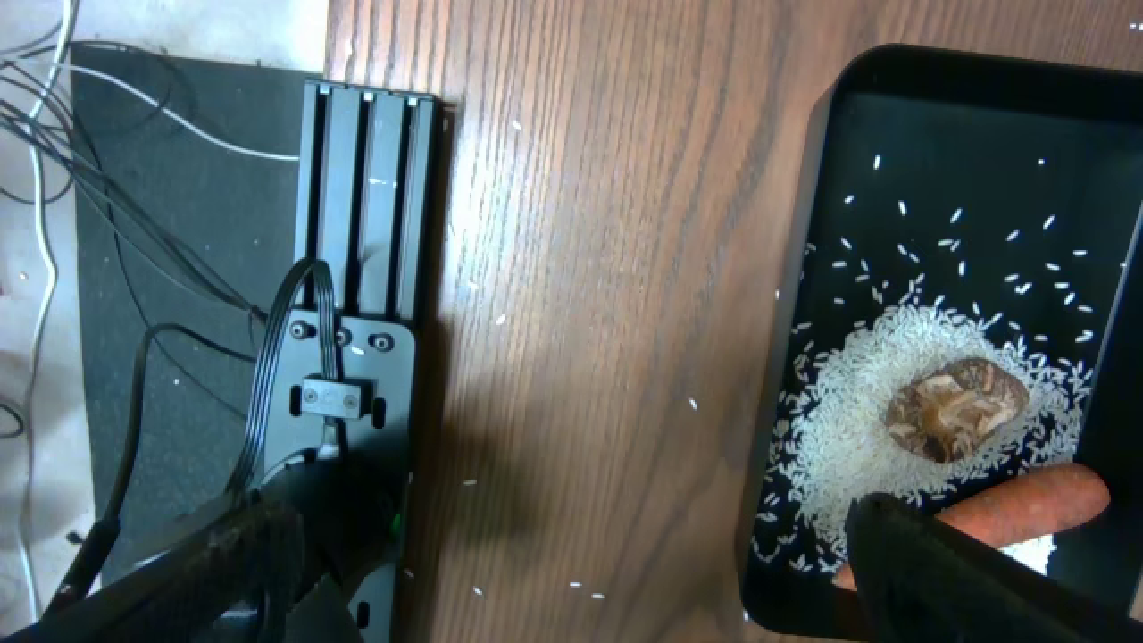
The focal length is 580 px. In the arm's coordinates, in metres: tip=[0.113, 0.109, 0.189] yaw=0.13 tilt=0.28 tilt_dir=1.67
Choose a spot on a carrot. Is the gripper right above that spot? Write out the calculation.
Carrot: at (1054, 499)
Going straight down, the gripper lands at: (572, 319)
Gap right in the image ~ 0.234 m
Gap up in the image ~ -0.081 m
Image right, in the arm's axes = (cos(yaw), sin(yaw)) = (cos(0.13), sin(0.13)) = (0.992, 0.130)
Image up, in the arm's axes = (-sin(yaw), cos(yaw)) = (-0.130, 0.992)
Move = gap right * image right + gap up * image up = 0.234 * (0.992, 0.130) + (-0.081) * (-0.130, 0.992) = (0.243, -0.050) m
Goal = tip + move = (0.113, 0.109) + (0.243, -0.050) = (0.356, 0.059) m
Distance to move = sqrt(0.243**2 + (-0.050)**2) = 0.248 m
Lined up (within 0.02 m)? 0.248 >= 0.02, so no
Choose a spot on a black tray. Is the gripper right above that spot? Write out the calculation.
Black tray: at (1006, 136)
Going straight down, the gripper lands at: (572, 319)
Gap right in the image ~ 0.205 m
Gap up in the image ~ 0.090 m
Image right, in the arm's axes = (cos(yaw), sin(yaw)) = (cos(0.13), sin(0.13)) = (0.992, 0.130)
Image up, in the arm's axes = (-sin(yaw), cos(yaw)) = (-0.130, 0.992)
Move = gap right * image right + gap up * image up = 0.205 * (0.992, 0.130) + 0.090 * (-0.130, 0.992) = (0.192, 0.116) m
Goal = tip + move = (0.113, 0.109) + (0.192, 0.116) = (0.305, 0.225) m
Distance to move = sqrt(0.192**2 + 0.116**2) = 0.224 m
Lined up (within 0.02 m)? 0.224 >= 0.02, so no
